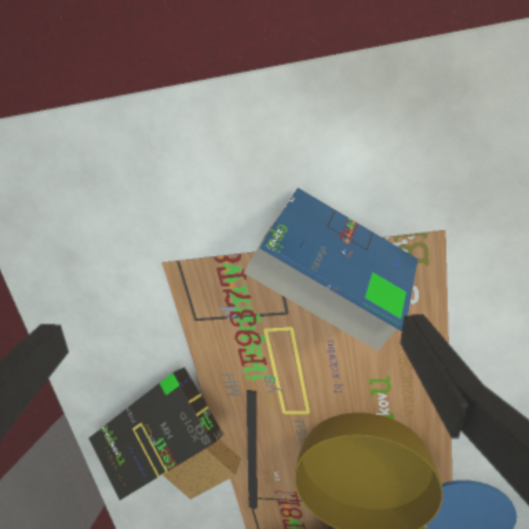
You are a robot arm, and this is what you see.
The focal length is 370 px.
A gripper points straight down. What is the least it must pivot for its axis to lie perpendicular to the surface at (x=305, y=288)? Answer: 0 degrees
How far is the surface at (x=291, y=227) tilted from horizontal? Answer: 66 degrees
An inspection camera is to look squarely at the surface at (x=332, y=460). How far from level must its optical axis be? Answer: 90 degrees
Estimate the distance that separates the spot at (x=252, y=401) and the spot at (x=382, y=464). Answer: 15.3 cm
